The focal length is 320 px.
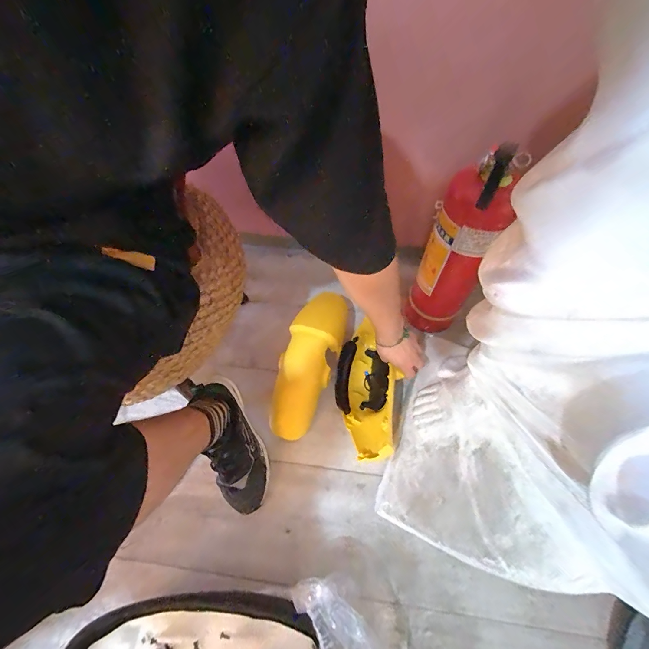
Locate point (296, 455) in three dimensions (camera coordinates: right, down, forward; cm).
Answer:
(-6.0, 28.2, 67.9)

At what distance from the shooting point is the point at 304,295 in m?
0.902

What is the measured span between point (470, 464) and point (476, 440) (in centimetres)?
4.5

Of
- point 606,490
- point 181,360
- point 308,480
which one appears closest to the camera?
point 606,490

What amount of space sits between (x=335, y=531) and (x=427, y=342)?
431 mm

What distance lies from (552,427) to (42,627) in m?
0.874

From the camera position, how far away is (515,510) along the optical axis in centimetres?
53.0

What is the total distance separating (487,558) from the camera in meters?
0.509

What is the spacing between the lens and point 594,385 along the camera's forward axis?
385 mm

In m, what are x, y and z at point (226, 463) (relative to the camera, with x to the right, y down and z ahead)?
(-0.179, 0.255, 0.578)

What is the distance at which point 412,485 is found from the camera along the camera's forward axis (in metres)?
0.568

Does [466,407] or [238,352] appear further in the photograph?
[238,352]

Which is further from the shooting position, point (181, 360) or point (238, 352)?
point (238, 352)

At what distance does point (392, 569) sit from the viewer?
0.572m

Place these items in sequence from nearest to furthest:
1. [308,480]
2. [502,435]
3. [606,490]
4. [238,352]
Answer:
[606,490] < [502,435] < [308,480] < [238,352]

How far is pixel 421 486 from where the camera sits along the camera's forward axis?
57.0 cm

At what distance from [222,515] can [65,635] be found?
28.6 centimetres

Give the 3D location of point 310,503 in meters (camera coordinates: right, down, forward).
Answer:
(-0.027, 0.358, 0.633)

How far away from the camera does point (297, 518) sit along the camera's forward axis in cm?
62.0

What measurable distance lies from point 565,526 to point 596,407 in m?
0.245

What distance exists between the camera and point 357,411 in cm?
69.7

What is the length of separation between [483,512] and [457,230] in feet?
1.603

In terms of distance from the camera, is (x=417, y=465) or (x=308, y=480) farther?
(x=308, y=480)
